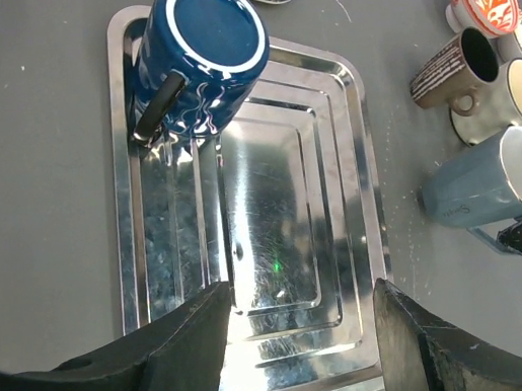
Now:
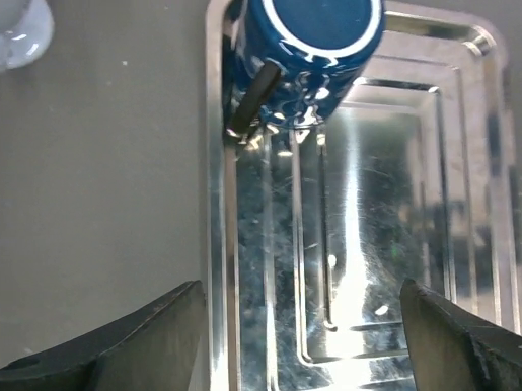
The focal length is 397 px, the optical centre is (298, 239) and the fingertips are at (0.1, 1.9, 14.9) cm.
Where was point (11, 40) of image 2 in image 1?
out of view
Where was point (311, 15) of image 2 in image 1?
[209, 36]
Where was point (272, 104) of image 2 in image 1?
[174, 113]
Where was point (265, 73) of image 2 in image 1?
[169, 83]
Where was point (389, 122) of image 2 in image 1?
[275, 134]
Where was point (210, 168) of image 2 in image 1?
[116, 169]
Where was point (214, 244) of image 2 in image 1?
[123, 239]
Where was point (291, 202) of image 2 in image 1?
[194, 201]
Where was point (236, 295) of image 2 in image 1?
[146, 286]
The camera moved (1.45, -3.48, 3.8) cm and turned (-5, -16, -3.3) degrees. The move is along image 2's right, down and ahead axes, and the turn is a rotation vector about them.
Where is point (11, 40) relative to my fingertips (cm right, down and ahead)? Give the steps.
Same point in image 1: out of view, so can't triangulate
Depth ~ 24.6 cm
Right of the camera ~ -18.0 cm
Down from the camera ~ -12.6 cm
Offset = (right, down, depth) - fingertips = (-18.0, -12.6, 24.6) - (0.1, 1.9, 14.9) = (-18.1, -14.5, 9.7) cm
Between the fingers? no
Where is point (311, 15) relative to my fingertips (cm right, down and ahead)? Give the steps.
Same point in image 1: (209, 36)
Lens distortion: small, but the shift is too small to rely on once the turn is undone
Depth ~ 22.0 cm
Right of the camera ~ 0.8 cm
Down from the camera ~ -12.6 cm
Offset = (right, down, depth) - fingertips = (0.8, -12.6, 22.0) - (0.1, 1.9, 14.9) = (0.7, -14.5, 7.1) cm
Between the fingers? no
